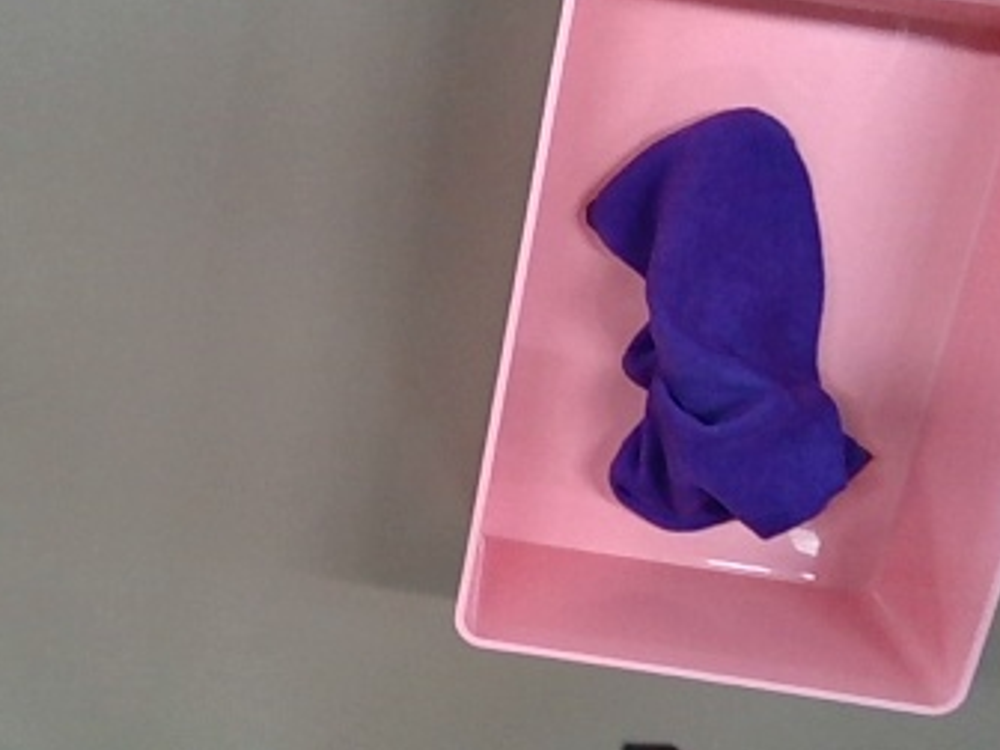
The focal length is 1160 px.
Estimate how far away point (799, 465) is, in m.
0.555
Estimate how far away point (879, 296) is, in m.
0.577
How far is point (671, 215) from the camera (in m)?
0.543
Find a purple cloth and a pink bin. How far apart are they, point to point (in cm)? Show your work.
Purple cloth: pixel (739, 438), depth: about 54.3 cm
Pink bin: pixel (971, 120), depth: about 55.0 cm
Difference in the image plane: about 19.1 cm
Depth difference = 55.0 - 54.3 = 0.7 cm
Distance = sqrt(difference in the image plane^2 + depth difference^2) = sqrt(19.1^2 + 0.7^2) = 19.1 cm
